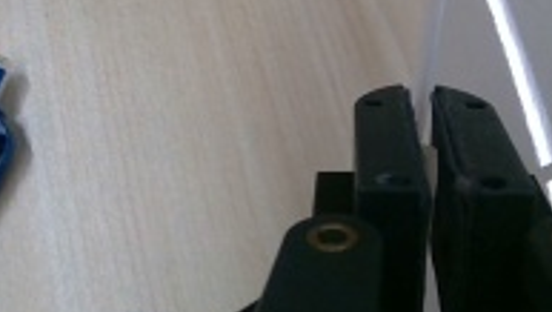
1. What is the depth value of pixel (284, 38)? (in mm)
157
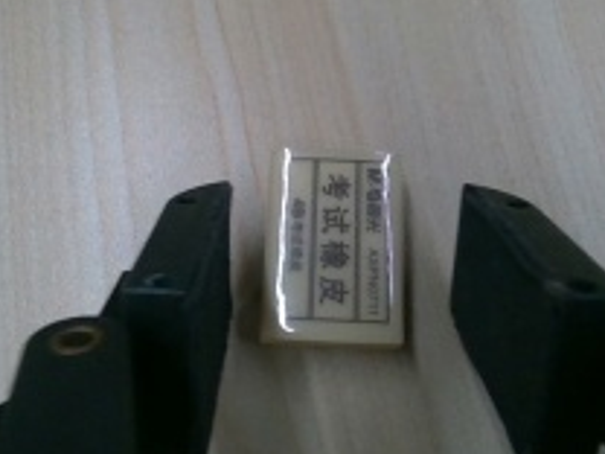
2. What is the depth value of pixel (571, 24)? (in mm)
129
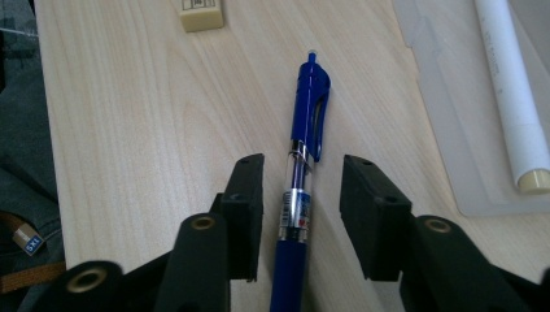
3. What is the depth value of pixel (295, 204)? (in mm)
112
